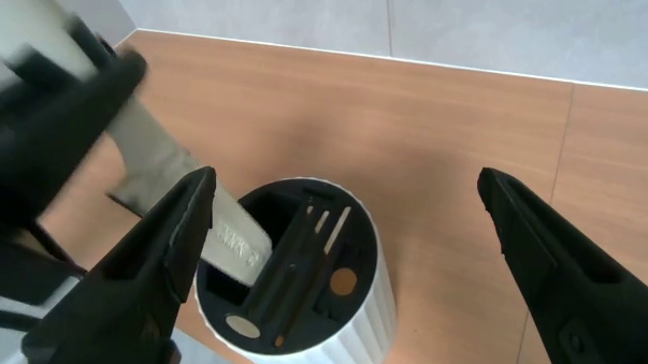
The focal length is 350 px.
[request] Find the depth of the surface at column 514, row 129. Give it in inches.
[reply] I'd estimate 22.0 in.
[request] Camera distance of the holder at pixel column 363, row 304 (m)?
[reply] Its depth is about 0.248 m.
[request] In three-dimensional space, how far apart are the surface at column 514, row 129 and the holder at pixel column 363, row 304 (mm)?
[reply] I'd say 448 mm.
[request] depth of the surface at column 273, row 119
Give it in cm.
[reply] The depth is 71.6 cm.
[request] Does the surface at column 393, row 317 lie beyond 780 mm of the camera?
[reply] no
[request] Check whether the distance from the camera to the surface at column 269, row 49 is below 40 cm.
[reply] no
